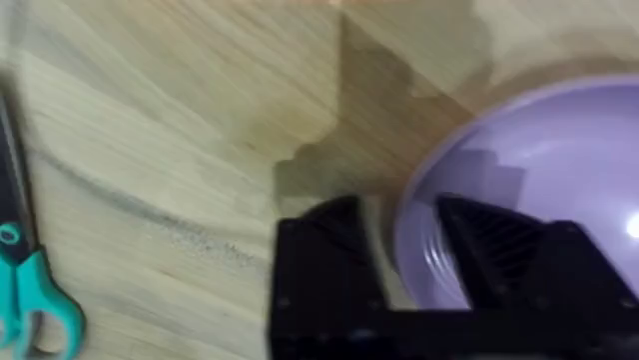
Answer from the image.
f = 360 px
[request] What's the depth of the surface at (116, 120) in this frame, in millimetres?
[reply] 184
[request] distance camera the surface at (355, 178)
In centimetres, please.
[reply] 20.3
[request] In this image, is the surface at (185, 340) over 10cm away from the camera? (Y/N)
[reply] Y.
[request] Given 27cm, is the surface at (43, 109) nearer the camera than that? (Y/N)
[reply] Y.
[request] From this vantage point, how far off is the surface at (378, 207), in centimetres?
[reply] 21.1
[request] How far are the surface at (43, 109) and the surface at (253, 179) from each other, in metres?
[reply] 0.108
